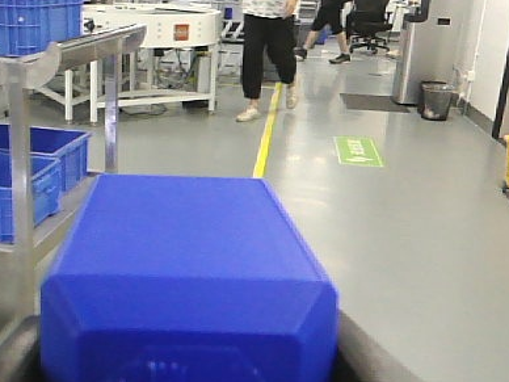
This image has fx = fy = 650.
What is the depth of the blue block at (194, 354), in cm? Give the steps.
Actual span ~ 4.5 cm
Edge pixels: (41, 354), (333, 354)
Apparent span = 333 - 41 = 292 px
Distance = focal length * actual span / apparent span = 650 * 4.5 / 292 = 10.0 cm
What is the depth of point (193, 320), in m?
0.094
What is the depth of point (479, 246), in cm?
287.6
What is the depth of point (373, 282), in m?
2.482
